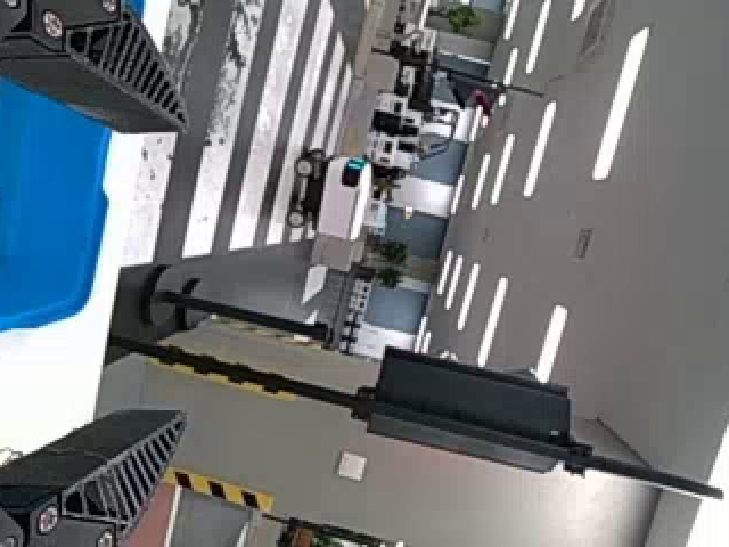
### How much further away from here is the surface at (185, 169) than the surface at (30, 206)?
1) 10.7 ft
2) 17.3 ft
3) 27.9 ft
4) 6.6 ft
4

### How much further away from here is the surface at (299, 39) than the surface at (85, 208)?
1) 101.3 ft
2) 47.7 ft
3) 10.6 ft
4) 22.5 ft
3

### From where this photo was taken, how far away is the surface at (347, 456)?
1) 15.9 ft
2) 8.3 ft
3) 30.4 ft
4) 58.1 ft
2

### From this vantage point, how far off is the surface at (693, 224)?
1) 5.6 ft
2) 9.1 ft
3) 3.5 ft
2

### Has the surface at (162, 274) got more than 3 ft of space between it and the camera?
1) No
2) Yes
2

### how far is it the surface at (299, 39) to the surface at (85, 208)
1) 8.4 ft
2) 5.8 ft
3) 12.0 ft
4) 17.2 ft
3

